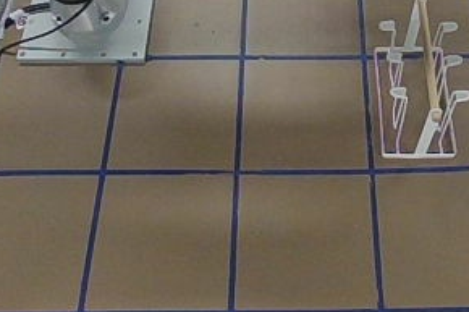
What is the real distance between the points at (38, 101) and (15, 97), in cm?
4.7
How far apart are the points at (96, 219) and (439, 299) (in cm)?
58.7
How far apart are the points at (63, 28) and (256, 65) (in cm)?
39.1
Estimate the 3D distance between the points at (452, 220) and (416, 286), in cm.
13.0
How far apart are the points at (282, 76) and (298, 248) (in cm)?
33.1
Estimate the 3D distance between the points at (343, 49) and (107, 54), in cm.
46.6
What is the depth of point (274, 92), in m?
1.139
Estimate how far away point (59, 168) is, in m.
1.062
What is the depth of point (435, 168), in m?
1.058
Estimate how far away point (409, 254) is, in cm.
98.9
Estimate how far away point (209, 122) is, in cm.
111.0
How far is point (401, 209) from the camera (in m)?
1.025
